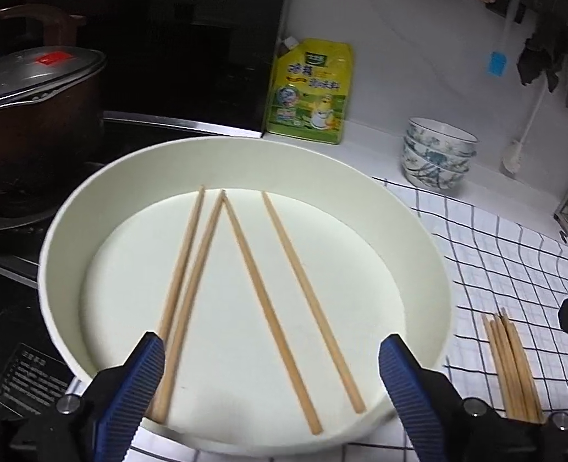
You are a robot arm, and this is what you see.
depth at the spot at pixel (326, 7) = 46.3 centimeters
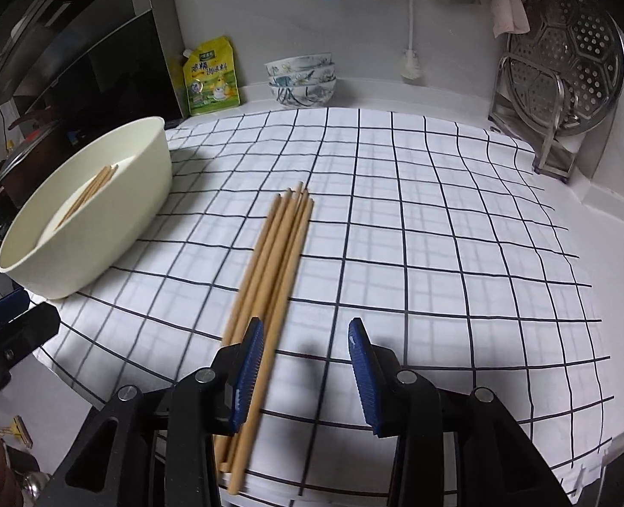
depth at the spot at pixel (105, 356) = 14.8 centimeters
